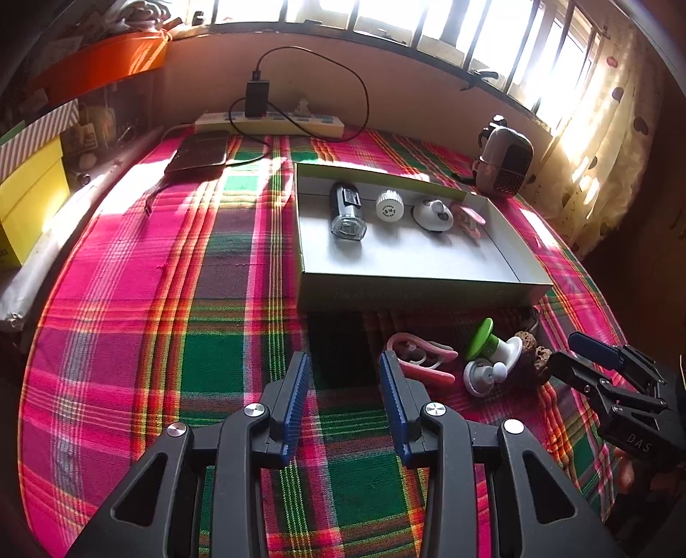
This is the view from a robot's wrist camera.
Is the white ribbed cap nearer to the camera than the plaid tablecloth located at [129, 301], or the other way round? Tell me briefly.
The plaid tablecloth, by the look of it.
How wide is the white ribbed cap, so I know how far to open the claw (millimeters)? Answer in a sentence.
I'd put it at 27 mm.
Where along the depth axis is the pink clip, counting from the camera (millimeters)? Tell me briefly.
264 mm, roughly.
